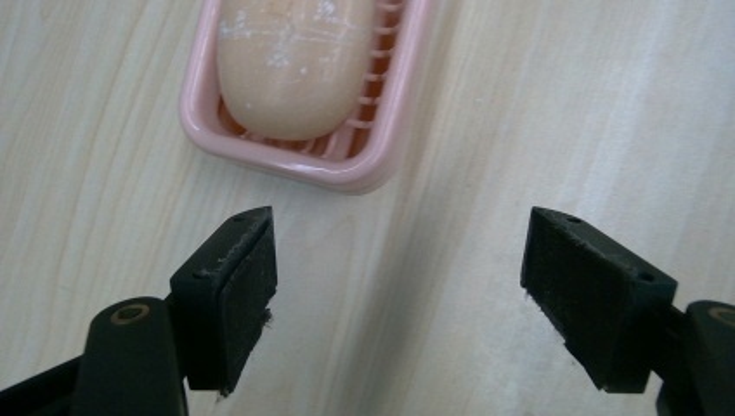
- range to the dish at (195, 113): 0.14 m
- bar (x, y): (290, 65)
